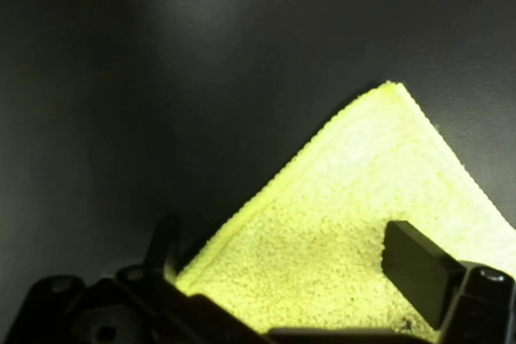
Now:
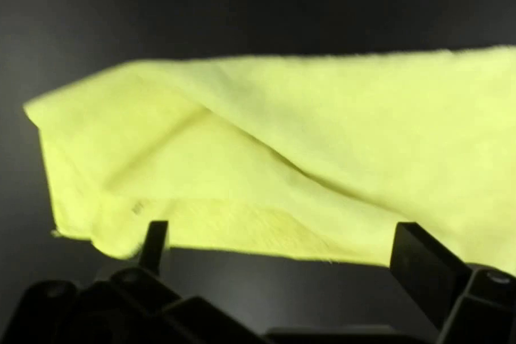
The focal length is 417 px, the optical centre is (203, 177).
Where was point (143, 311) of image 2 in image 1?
on the gripper
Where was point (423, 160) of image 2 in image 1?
out of view
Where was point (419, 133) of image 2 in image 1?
out of view
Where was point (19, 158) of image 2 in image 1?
out of view
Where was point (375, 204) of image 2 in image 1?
out of view
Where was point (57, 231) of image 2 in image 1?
out of view
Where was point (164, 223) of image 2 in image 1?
on the gripper
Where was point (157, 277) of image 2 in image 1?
on the gripper
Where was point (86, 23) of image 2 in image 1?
out of view
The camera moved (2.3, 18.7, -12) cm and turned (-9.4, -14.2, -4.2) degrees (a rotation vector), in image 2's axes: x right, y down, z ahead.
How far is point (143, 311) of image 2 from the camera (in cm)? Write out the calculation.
In image 1: it moves with the camera, so can't triangulate
Depth by eye ≈ 10.0 cm
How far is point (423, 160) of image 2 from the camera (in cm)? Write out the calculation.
In image 1: out of view, so can't triangulate
Depth by eye ≈ 29.2 cm
